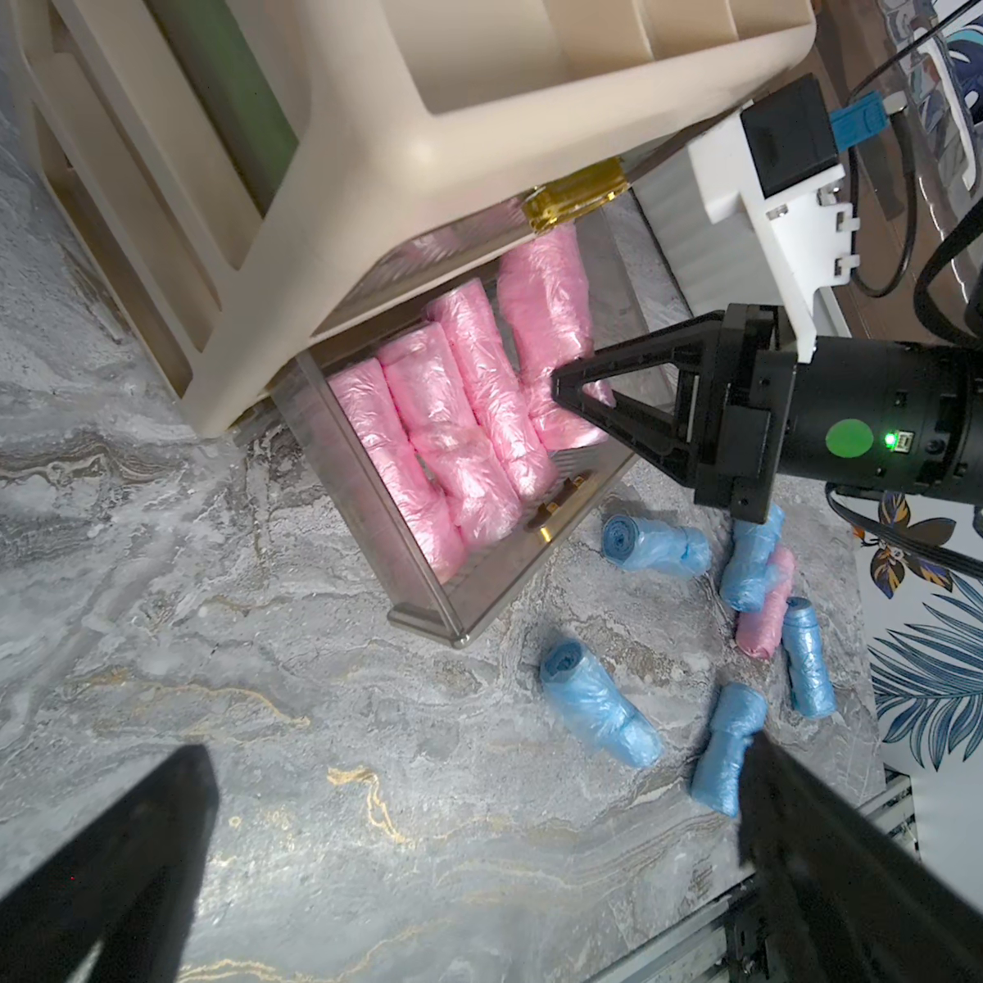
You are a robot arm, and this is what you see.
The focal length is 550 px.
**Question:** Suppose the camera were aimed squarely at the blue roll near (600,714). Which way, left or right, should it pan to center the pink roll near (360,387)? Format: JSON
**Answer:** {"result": "left"}

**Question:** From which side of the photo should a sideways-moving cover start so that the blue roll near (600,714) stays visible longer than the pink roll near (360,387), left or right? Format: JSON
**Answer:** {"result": "left"}

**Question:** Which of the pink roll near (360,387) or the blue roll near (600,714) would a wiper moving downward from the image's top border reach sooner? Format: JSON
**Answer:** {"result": "the pink roll"}

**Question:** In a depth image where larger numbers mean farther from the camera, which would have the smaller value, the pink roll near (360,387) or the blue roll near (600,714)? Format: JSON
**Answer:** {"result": "the pink roll"}

